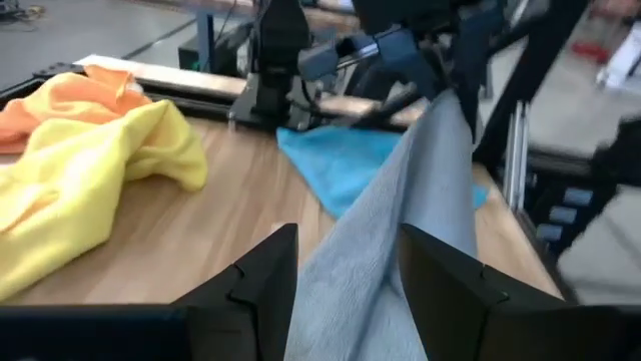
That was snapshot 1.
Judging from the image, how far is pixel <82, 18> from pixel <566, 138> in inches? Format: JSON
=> {"value_in": 195.5}
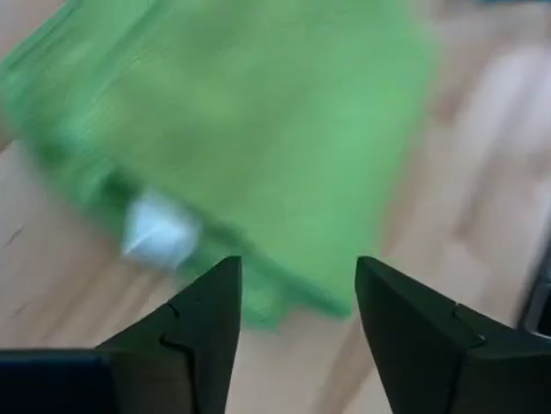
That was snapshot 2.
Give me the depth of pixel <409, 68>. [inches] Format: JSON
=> {"value_in": 9.6}
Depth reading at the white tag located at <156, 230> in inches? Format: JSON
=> {"value_in": 6.2}
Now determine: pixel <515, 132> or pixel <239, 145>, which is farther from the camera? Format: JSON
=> {"value": "pixel <515, 132>"}
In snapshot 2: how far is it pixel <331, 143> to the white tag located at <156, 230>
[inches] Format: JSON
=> {"value_in": 4.2}
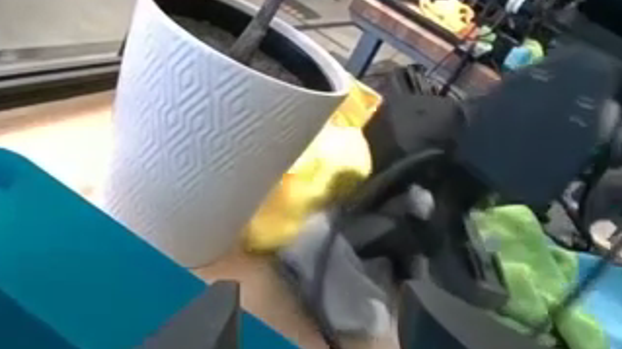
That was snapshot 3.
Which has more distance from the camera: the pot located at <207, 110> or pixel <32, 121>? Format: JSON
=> {"value": "pixel <32, 121>"}
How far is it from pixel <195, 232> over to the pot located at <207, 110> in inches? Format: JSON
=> {"value_in": 3.4}
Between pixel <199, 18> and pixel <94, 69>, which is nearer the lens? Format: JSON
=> {"value": "pixel <199, 18>"}
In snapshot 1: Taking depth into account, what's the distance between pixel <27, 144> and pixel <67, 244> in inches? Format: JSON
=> {"value_in": 7.9}
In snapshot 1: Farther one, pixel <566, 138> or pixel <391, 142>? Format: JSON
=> {"value": "pixel <566, 138>"}
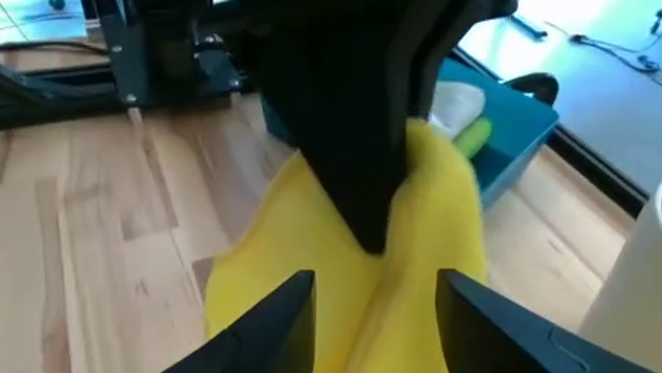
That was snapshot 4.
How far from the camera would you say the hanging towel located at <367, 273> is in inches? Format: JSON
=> {"value_in": 5.5}
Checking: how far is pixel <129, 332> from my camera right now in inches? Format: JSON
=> {"value_in": 12.2}
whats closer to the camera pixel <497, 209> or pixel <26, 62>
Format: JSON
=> {"value": "pixel <497, 209>"}
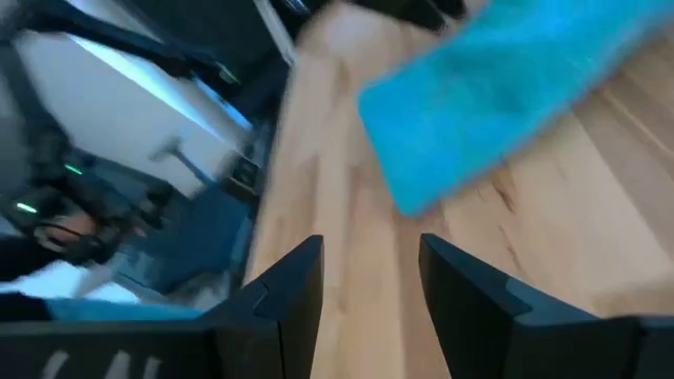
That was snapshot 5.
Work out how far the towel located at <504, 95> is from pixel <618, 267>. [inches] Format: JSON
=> {"value_in": 5.0}
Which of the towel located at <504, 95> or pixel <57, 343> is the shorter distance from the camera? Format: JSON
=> {"value": "pixel <57, 343>"}
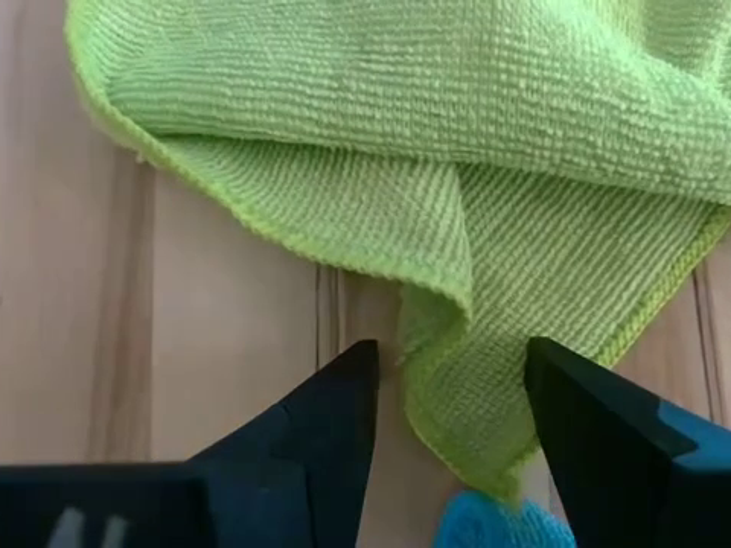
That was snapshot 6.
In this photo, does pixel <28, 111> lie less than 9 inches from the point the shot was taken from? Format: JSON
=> {"value": true}
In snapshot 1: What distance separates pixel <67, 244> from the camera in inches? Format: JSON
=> {"value_in": 11.0}
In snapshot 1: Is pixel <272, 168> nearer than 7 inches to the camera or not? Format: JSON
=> {"value": false}
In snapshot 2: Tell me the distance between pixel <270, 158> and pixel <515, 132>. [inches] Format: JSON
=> {"value_in": 8.8}
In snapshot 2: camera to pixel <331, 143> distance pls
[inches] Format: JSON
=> {"value_in": 8.2}
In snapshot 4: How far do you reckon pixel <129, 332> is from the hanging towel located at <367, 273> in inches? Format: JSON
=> {"value_in": 9.3}
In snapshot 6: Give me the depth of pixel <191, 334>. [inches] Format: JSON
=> {"value_in": 4.2}
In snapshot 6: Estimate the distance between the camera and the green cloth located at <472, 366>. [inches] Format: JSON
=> {"value_in": 3.9}
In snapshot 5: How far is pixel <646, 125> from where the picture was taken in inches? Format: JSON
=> {"value_in": 6.7}
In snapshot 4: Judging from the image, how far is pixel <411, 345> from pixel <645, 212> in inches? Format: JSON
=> {"value_in": 8.4}
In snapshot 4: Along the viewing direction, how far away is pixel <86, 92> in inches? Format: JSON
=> {"value_in": 19.0}
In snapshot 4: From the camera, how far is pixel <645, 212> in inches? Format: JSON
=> {"value_in": 10.2}
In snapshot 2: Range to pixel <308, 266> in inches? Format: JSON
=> {"value_in": 7.7}
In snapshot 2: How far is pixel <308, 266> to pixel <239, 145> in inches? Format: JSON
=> {"value_in": 2.8}
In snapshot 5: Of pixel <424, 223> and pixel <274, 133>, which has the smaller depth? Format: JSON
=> {"value": "pixel <424, 223>"}
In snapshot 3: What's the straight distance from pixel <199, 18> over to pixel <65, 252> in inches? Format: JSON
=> {"value_in": 7.1}
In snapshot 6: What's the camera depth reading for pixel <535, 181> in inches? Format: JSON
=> {"value_in": 3.9}
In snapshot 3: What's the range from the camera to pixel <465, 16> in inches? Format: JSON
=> {"value_in": 77.0}
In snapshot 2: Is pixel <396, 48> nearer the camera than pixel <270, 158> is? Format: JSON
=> {"value": false}
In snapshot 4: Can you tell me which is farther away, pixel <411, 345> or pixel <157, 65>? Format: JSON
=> {"value": "pixel <157, 65>"}
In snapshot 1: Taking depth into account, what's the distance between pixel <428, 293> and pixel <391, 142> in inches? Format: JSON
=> {"value_in": 17.0}
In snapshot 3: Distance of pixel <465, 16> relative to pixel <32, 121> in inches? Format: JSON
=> {"value_in": 67.3}
